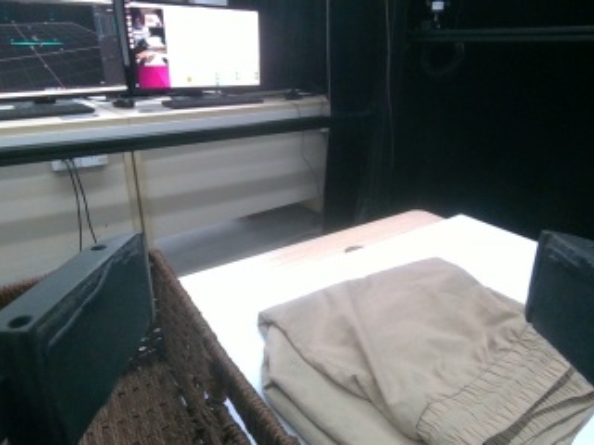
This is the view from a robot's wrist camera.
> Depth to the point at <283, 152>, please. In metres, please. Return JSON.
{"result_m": 1.86}
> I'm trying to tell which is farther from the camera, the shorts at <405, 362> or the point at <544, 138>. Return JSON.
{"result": "point at <544, 138>"}
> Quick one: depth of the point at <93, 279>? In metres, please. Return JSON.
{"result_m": 0.07}
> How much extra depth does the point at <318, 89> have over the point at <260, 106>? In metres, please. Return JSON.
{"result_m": 0.36}
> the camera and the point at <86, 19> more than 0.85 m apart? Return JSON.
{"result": true}
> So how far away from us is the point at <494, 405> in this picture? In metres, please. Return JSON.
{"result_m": 0.33}
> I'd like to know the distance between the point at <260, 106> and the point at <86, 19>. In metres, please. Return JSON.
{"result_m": 0.73}
